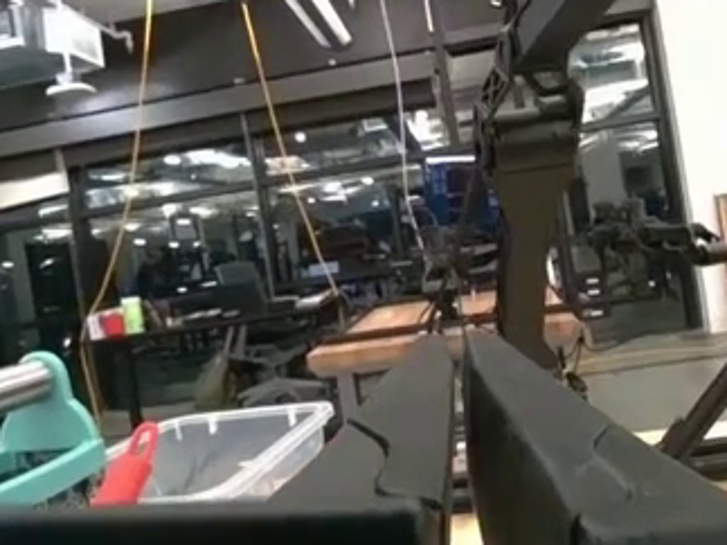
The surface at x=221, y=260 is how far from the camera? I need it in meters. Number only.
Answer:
5.258
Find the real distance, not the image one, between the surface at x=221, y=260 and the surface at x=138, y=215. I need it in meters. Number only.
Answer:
0.695
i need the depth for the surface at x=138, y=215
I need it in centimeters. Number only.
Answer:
531.6
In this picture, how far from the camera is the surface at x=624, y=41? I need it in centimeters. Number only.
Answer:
499.9
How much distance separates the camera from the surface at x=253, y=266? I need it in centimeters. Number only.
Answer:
523.2
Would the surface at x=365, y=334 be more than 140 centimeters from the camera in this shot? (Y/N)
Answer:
Y.
